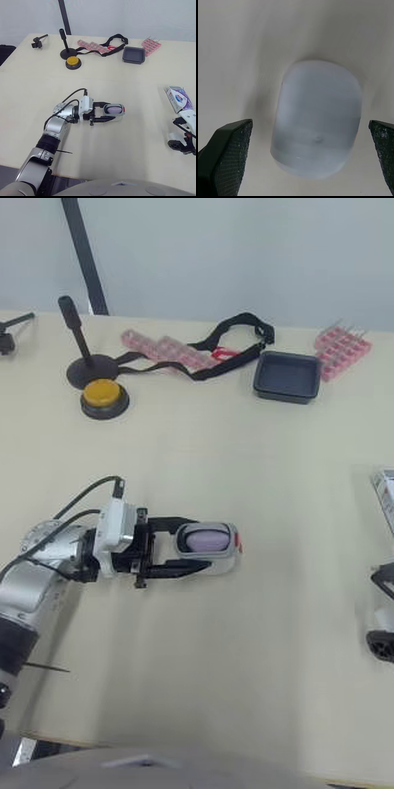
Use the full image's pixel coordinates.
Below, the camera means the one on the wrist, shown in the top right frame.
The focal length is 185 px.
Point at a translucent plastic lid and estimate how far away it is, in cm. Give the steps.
Location: (317, 119)
Edge pixels: (307, 177), (327, 61)
Apparent size = sqrt((327 - 307)**2 + (177 - 61)**2) = 118 px
True size ~ 6.0 cm
Depth = focal length * true size / apparent size = 185 * 6.0 / 118 = 9.4 cm
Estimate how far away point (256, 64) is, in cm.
10.5
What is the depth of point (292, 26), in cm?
9.8
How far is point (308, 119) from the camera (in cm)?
8.6
